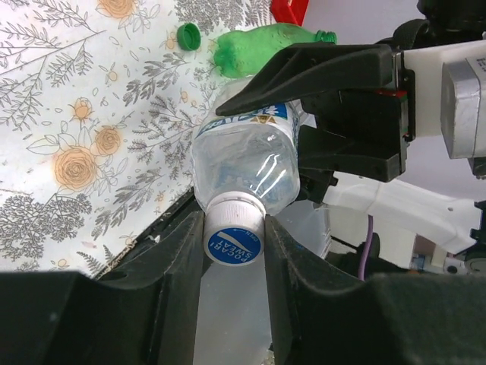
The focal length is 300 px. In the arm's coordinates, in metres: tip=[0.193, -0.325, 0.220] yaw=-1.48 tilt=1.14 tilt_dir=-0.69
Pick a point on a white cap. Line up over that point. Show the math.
White cap: pixel (235, 214)
Where the gripper would land: (44, 183)
Gap right in the picture ≈ -0.011 m, ignoring height (the point only appears right of the landing spot because of the viewpoint)
Gap up in the picture ≈ 0.008 m, ignoring height (the point only appears below the landing spot because of the viewpoint)
Picture right, in the arm's axes = (cos(yaw), sin(yaw)) = (cos(-1.48), sin(-1.48)) = (0.091, -0.996)
Picture up, in the arm's axes = (-sin(yaw), cos(yaw)) = (0.996, 0.091)
Move = gap right × picture right + gap up × picture up = -0.011 × (0.091, -0.996) + 0.008 × (0.996, 0.091) = (0.007, 0.012) m
Target = tip + move = (0.193, -0.325) + (0.007, 0.012) = (0.200, -0.313) m
Length of the move = √(0.007² + 0.012²) = 0.014 m
Already lined up (within 0.02 m)? 0.014 < 0.02, so yes
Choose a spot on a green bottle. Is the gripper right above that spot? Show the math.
Green bottle: pixel (244, 52)
Where the gripper would land: (44, 183)
Gap right in the picture ≈ 0.224 m
Gap up in the picture ≈ 0.145 m
Picture right, in the arm's axes = (cos(yaw), sin(yaw)) = (cos(-1.48), sin(-1.48)) = (0.091, -0.996)
Picture up, in the arm's axes = (-sin(yaw), cos(yaw)) = (0.996, 0.091)
Move = gap right × picture right + gap up × picture up = 0.224 × (0.091, -0.996) + 0.145 × (0.996, 0.091) = (0.165, -0.210) m
Target = tip + move = (0.193, -0.325) + (0.165, -0.210) = (0.358, -0.535) m
Length of the move = √(0.165² + (-0.210)²) = 0.267 m
Lined up (within 0.02 m)? 0.267 ≥ 0.02, so no
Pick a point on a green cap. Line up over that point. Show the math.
Green cap: pixel (187, 33)
Where the gripper would land: (44, 183)
Gap right in the picture ≈ 0.171 m
Gap up in the picture ≈ 0.163 m
Picture right, in the arm's axes = (cos(yaw), sin(yaw)) = (cos(-1.48), sin(-1.48)) = (0.091, -0.996)
Picture up, in the arm's axes = (-sin(yaw), cos(yaw)) = (0.996, 0.091)
Move = gap right × picture right + gap up × picture up = 0.171 × (0.091, -0.996) + 0.163 × (0.996, 0.091) = (0.178, -0.155) m
Target = tip + move = (0.193, -0.325) + (0.178, -0.155) = (0.371, -0.480) m
Length of the move = √(0.178² + (-0.155)²) = 0.236 m
Already lined up (within 0.02 m)? 0.236 ≥ 0.02, so no
